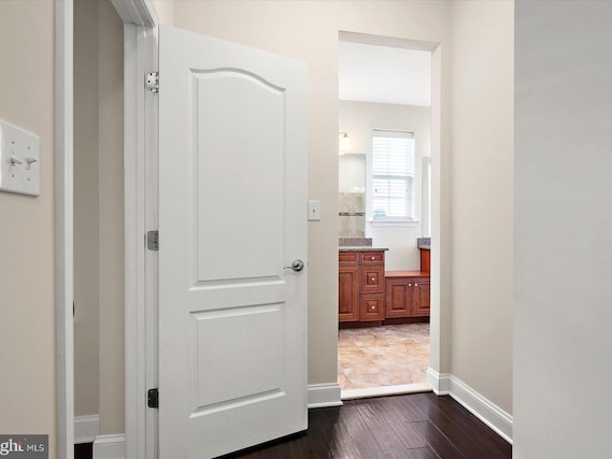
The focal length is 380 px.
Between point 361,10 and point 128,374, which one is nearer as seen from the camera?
point 128,374

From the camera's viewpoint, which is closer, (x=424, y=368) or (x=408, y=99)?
(x=424, y=368)

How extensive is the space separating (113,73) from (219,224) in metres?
0.88

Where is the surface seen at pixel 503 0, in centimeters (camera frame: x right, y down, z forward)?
(109, -126, 205)

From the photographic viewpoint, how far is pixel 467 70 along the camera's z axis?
2.39 m

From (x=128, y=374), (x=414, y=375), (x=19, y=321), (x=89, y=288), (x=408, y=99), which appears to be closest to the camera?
(x=19, y=321)

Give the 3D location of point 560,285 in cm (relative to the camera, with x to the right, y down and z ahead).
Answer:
(61, 13, 88)

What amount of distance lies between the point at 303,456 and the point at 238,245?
1084mm

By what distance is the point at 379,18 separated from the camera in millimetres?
2489

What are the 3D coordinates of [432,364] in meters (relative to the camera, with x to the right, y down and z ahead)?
(0.89, 0.95, 2.63)

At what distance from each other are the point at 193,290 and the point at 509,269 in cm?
165

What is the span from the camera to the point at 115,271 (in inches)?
73.9

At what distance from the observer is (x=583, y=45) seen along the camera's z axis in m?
0.82

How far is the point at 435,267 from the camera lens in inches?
104

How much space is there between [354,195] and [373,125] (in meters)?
0.96

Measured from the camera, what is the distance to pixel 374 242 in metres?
5.01

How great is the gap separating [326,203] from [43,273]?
5.85ft

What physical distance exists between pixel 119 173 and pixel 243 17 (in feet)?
3.94

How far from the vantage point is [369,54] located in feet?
11.9

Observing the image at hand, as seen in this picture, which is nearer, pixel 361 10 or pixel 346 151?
pixel 361 10

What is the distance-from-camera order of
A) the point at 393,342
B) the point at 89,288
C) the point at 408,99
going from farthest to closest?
1. the point at 408,99
2. the point at 393,342
3. the point at 89,288

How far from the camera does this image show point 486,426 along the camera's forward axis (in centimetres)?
211

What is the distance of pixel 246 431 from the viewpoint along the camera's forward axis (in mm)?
1925
